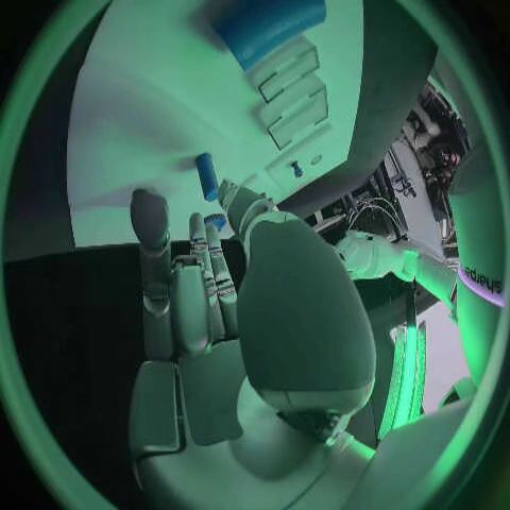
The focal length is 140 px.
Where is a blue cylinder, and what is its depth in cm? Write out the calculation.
Pixel: (204, 162)
Edge pixels: (202, 154), (212, 200)
Size in the image = sqrt((212 - 202)**2 + (200 - 154)**2) = 47 px
True size ~ 4.2 cm
Distance from the camera = focal length * true size / size in the image = 140 * 4.2 / 47 = 12.5 cm
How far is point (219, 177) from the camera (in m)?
0.178
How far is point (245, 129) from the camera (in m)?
0.126
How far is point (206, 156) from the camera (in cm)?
12.2
